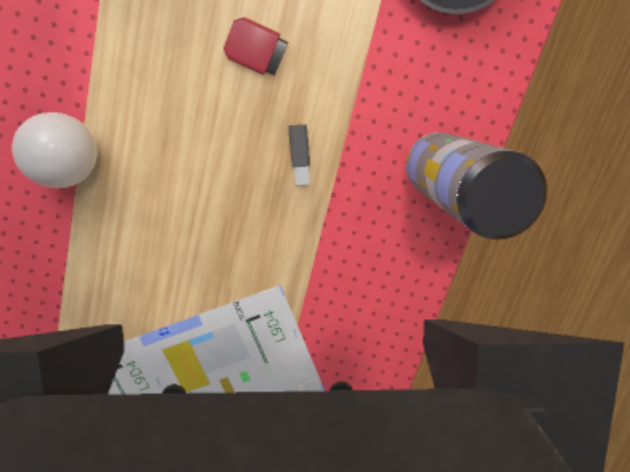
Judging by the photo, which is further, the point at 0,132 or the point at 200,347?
the point at 200,347

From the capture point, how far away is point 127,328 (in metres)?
0.433

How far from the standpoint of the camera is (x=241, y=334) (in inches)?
17.34

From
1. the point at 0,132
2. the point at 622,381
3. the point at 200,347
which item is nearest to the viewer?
the point at 0,132

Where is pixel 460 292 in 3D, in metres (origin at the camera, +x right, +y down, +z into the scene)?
(0.390, 0.152, 1.305)

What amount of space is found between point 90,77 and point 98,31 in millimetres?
36

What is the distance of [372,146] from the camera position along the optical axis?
1.303ft

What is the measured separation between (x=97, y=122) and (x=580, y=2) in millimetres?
1167

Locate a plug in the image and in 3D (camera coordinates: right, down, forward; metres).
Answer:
(299, 153), at (-0.013, -0.067, 0.383)

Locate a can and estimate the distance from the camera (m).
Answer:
(479, 183), 0.273 m

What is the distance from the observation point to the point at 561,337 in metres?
0.111

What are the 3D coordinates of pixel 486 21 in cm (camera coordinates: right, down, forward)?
(13.5, -16.9, 37.3)

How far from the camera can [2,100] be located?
1.215ft

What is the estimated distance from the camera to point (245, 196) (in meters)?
0.403

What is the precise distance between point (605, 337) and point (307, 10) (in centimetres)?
137.3

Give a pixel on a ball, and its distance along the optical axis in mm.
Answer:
(53, 150), 331 mm

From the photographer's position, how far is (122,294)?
42.3 centimetres

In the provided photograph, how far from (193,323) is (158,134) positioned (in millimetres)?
170

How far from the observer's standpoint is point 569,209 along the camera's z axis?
4.109 ft

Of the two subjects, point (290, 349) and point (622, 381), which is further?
point (622, 381)
